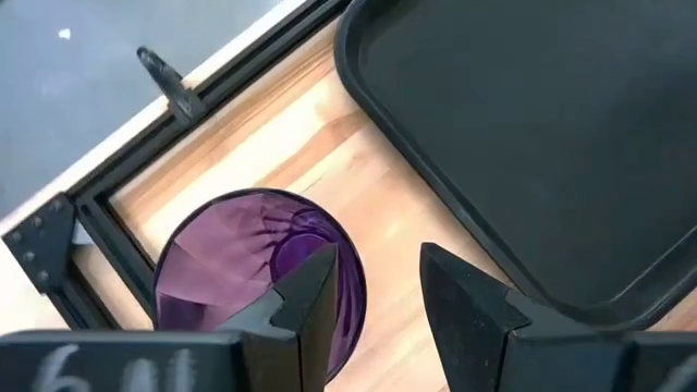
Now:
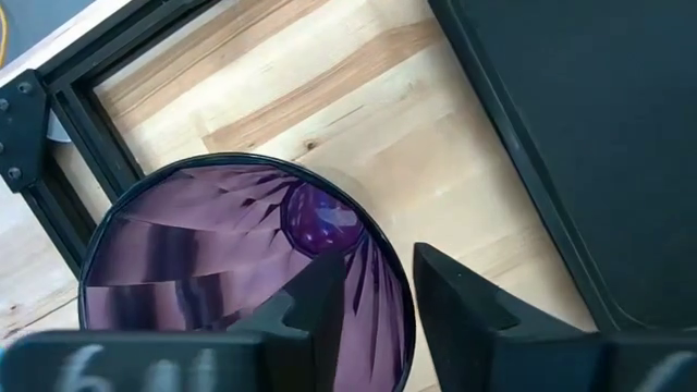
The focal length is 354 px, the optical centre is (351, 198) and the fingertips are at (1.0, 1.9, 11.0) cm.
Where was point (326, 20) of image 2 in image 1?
[285, 122]
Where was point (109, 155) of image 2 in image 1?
[124, 248]
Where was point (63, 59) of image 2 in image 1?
[88, 180]
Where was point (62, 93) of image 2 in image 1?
[86, 205]
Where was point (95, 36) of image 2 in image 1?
[112, 160]
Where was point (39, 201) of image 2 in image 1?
[62, 299]
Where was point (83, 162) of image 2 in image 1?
[103, 258]
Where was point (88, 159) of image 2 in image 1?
[107, 254]
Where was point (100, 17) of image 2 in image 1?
[117, 147]
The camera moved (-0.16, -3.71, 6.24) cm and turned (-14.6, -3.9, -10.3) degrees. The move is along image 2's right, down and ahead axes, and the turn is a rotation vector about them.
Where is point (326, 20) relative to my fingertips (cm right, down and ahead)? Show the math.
Match in image 1: (285, 122)
Lens distortion: small
With the camera's turn undone = (285, 122) rotated by (14.6, 3.9, 10.3) degrees = (329, 12)
Disparity in y = 12 − 20 = -8 px, too small to triangulate
Depth by eye ≈ 22.4 cm
Right of the camera = (x − centre x) × depth / focal length = (326 − 351) × 22.4 / 354 = -1.6 cm
Down from the camera = (y − centre y) × depth / focal length = (20 − 198) × 22.4 / 354 = -11.3 cm
From the fingertips = (right, down, depth) − fingertips = (-1.6, -11.3, 22.4) − (1.0, 1.9, 11.0) = (-2.6, -13.2, 11.4) cm
Is that point where the fingertips would close? no
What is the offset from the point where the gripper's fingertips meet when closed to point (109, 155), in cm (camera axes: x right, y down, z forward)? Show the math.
Match in image 1: (124, 248)
Lens distortion: small
With the camera's turn undone = (124, 248) rotated by (14.6, 3.9, 10.3) degrees = (157, 119)
Disparity in x = 157 − 109 = 48 px
Pixels from centre = 157 − 351 = -194 px
Depth = (focal length × move right − pixels from centre × move ahead) / disparity = (354 × (-0.16) − (-194) × 6.24) / 48 = (-56.64 − (-1210.56)) / 48 = 1153.92 / 48 = 24.0 cm
Right of the camera ≈ -16.6 cm
Down from the camera ≈ -3.0 cm
From the fingertips = (right, down, depth) − fingertips = (-16.6, -3.0, 24.0) − (1.0, 1.9, 11.0) = (-17.6, -4.9, 13.0) cm
Is that point where the fingertips would close? no
